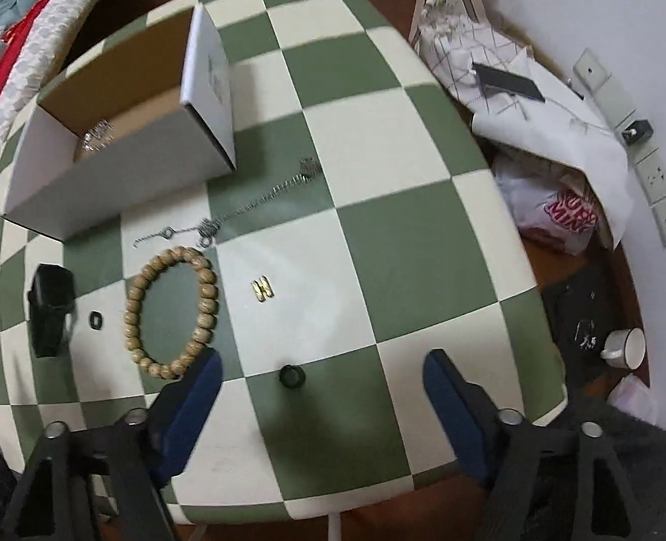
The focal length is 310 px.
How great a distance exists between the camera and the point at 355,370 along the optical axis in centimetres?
16.4

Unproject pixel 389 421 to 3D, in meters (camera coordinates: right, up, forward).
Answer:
(0.031, -0.083, 0.156)

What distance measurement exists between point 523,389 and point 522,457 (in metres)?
0.124

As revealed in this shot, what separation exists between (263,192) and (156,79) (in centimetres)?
16.1

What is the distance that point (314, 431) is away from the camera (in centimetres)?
15.8

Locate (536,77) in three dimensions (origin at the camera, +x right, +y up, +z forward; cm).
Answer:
(45.1, 42.0, 47.9)

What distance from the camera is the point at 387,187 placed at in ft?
0.601

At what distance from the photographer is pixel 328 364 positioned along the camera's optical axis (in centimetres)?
16.5

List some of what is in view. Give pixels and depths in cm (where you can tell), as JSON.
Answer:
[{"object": "white cup", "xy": [626, 349]}, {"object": "wooden bead bracelet", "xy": [170, 311]}, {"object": "thin silver chain", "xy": [243, 207]}, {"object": "open cardboard box", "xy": [121, 169], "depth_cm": 14.9}, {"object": "black smartwatch", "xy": [49, 308]}, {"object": "gold clasp", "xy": [262, 289], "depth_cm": 17.6}]

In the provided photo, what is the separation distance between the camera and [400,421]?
6.13 inches

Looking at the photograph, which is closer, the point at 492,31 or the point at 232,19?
the point at 232,19

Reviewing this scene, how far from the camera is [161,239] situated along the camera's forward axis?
188 mm

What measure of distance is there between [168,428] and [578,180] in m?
0.604

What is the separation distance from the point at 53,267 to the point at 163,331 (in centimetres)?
11.8

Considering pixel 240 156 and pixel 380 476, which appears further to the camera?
pixel 240 156

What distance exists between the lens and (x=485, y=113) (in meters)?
0.490

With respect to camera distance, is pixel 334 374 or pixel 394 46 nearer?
pixel 334 374

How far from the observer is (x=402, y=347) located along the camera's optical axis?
16.4cm
